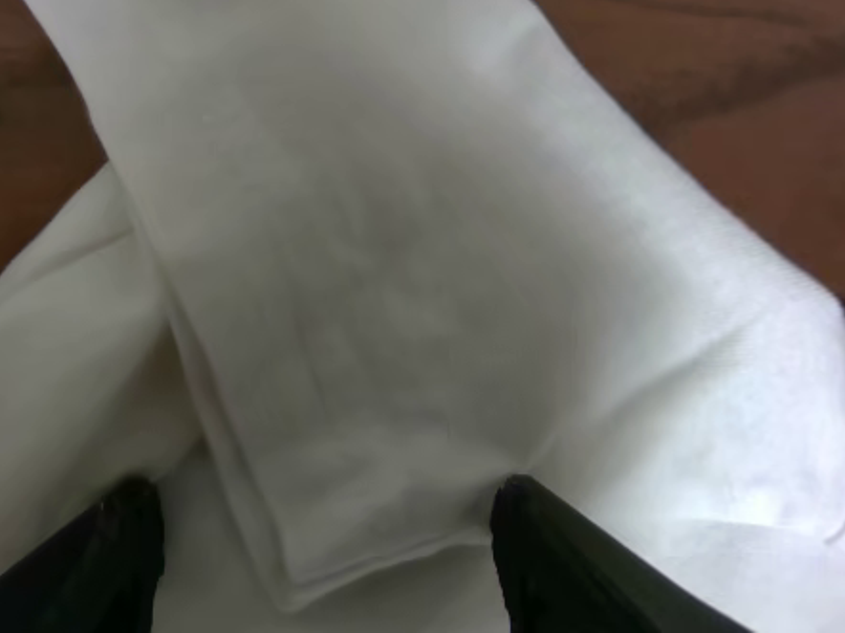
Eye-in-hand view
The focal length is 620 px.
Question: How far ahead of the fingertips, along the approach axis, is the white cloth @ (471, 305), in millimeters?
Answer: 20 millimeters

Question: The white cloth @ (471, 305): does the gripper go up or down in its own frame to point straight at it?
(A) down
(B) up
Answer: (B) up

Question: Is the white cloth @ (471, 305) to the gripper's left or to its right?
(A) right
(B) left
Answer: (A) right

